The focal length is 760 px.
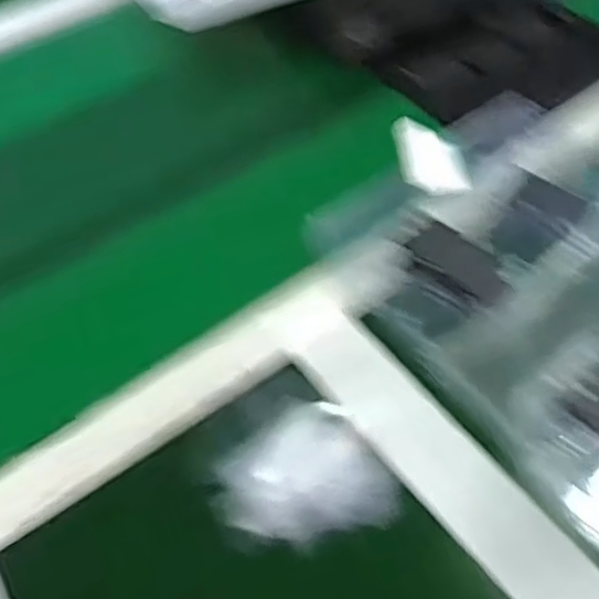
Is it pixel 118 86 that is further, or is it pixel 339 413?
pixel 118 86

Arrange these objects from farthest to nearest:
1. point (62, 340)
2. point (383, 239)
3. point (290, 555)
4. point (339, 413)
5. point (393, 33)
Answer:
1. point (62, 340)
2. point (393, 33)
3. point (383, 239)
4. point (339, 413)
5. point (290, 555)

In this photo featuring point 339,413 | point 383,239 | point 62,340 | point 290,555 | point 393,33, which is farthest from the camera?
point 62,340

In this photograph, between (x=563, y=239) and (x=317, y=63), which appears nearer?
(x=563, y=239)

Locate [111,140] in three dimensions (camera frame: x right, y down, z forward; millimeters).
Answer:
(-192, -164, 785)

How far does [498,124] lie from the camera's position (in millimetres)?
626

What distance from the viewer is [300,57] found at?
2.492 ft

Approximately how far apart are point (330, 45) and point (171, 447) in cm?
43.6

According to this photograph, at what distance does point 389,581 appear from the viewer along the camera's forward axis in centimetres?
44.1

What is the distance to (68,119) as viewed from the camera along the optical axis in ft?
2.52

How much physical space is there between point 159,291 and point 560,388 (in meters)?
0.47

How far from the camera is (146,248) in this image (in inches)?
32.35

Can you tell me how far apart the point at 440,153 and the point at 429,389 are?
0.625 ft

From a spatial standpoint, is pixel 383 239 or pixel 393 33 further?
pixel 393 33

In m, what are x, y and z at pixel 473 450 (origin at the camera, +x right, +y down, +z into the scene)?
(0.111, 0.095, 0.486)

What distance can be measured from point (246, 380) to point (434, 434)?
0.425 ft

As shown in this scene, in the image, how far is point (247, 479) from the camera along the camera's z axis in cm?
48.0

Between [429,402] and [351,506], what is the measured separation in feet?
0.29

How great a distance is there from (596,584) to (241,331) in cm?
27.4

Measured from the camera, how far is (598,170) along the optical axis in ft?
1.93

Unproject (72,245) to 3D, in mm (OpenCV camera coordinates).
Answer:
(-232, -57, 794)

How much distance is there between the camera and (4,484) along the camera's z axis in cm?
48.0

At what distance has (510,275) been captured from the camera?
1.780 ft
